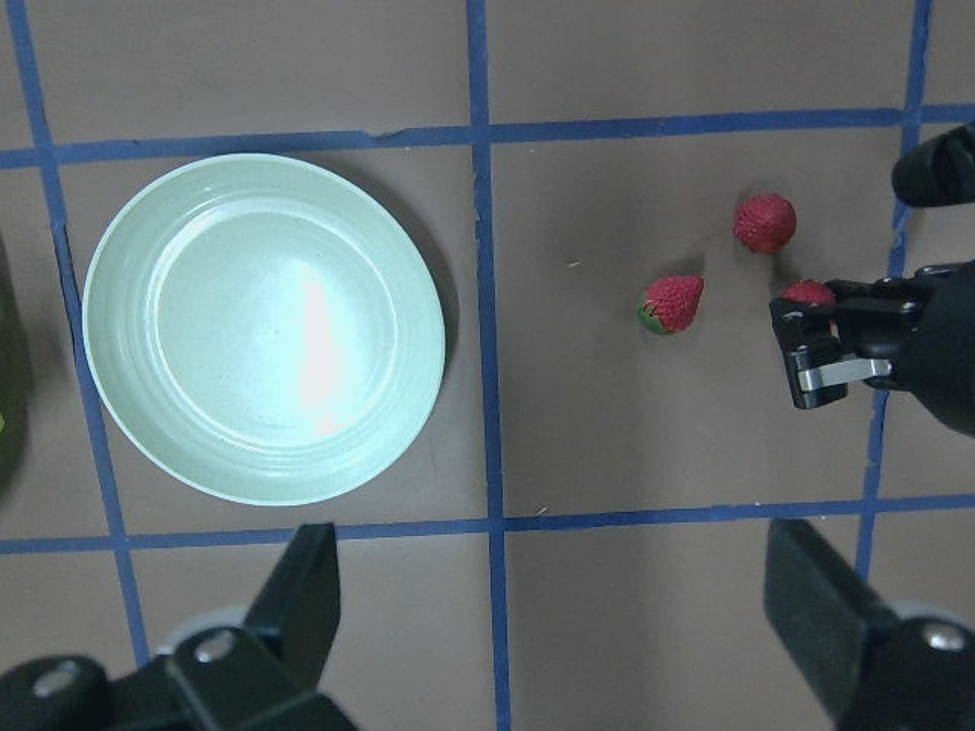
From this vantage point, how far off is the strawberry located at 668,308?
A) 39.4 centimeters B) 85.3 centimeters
A) 39.4 centimeters
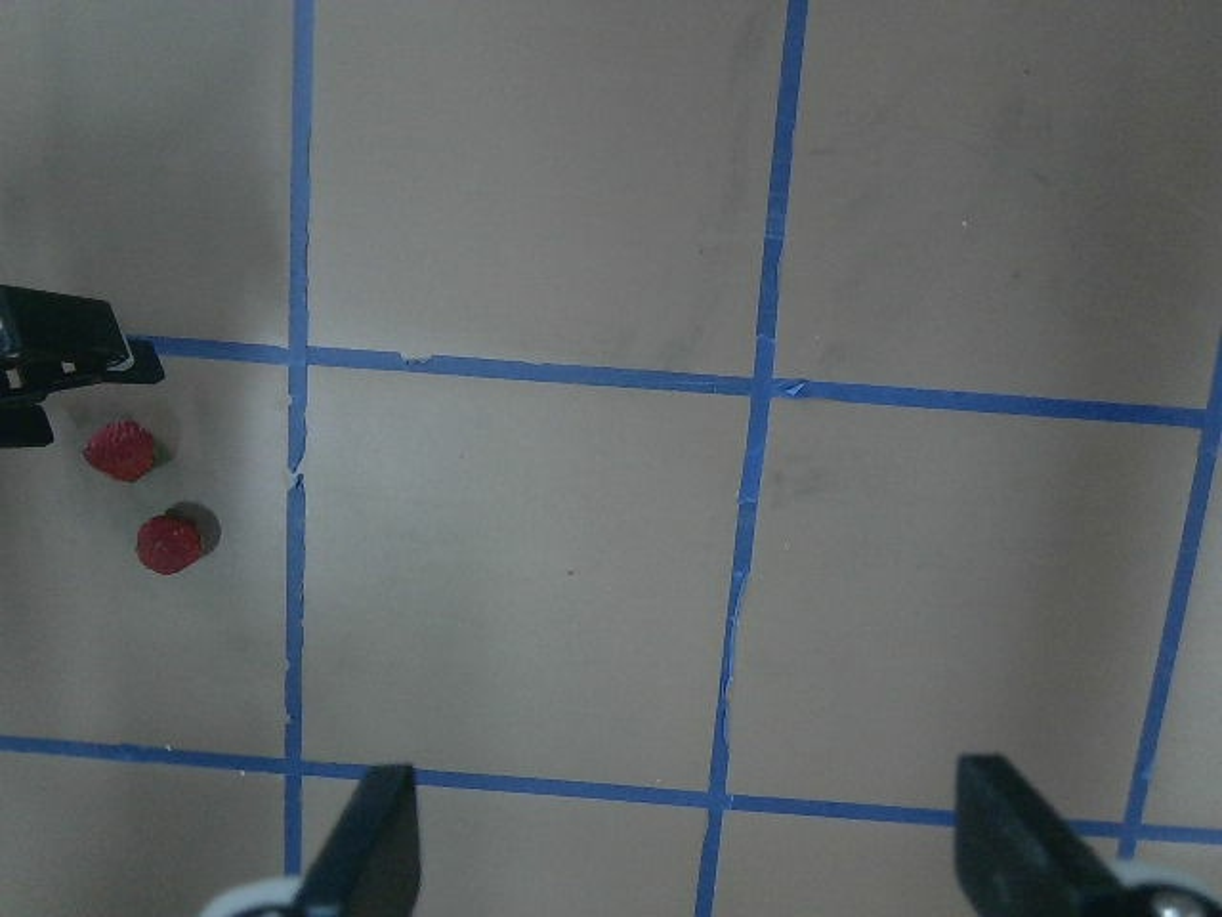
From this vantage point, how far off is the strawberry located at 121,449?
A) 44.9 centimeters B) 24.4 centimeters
A) 44.9 centimeters
